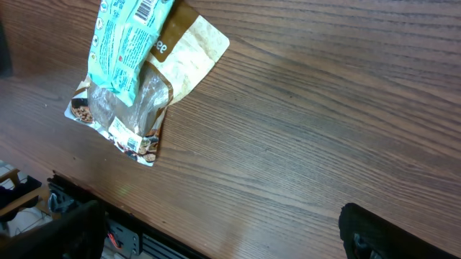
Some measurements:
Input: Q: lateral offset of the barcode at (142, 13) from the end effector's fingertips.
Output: Left by 87 mm
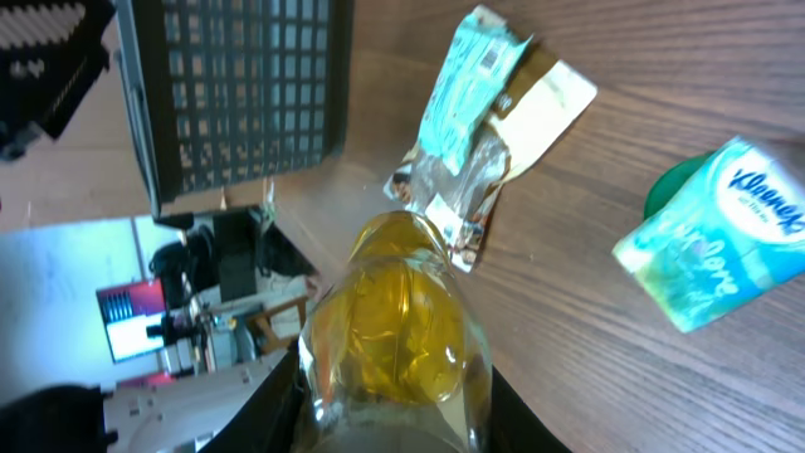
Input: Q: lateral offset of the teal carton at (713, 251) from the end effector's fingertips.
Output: Right by 132 mm
